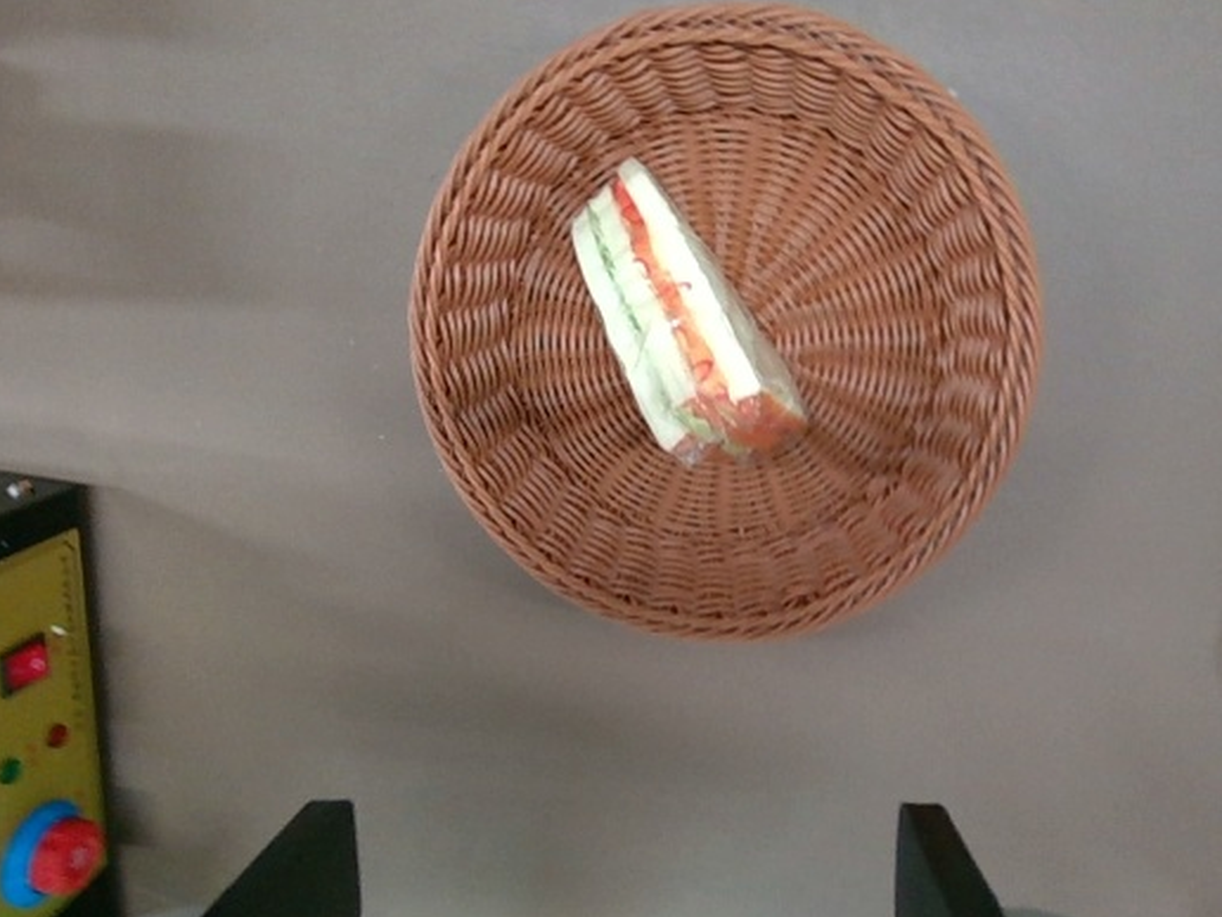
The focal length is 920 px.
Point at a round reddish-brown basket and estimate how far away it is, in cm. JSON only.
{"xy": [886, 486], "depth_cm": 48.0}
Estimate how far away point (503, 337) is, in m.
0.47
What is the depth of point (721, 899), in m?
0.59
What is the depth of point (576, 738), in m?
0.56
